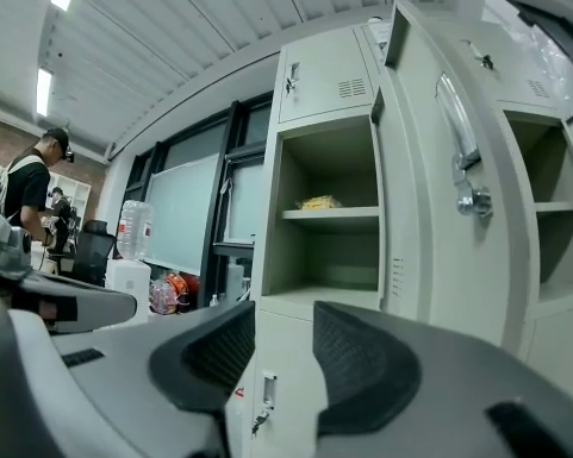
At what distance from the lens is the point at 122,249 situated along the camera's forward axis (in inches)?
40.37

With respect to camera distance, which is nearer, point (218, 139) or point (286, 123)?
point (286, 123)

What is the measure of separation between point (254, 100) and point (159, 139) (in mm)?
1753

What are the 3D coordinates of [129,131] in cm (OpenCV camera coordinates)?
(-272.1, -163.4, 221.4)

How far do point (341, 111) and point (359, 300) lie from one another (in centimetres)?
45.3

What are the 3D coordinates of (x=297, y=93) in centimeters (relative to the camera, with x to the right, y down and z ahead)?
(3.3, -38.9, 43.4)

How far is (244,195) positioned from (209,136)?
1.081 metres

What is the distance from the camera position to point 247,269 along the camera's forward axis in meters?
1.462

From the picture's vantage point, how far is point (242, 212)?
55.56 inches

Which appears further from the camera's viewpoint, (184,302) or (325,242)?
(184,302)

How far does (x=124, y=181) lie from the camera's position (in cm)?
249.9

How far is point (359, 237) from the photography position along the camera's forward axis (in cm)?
69.7

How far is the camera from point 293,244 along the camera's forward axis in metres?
0.549

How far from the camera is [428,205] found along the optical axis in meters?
0.164

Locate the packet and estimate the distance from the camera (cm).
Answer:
(319,202), 44.0 cm

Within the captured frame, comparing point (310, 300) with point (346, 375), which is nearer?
point (346, 375)

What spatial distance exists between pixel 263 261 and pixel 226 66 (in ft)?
6.398

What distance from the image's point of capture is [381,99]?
26.8 centimetres
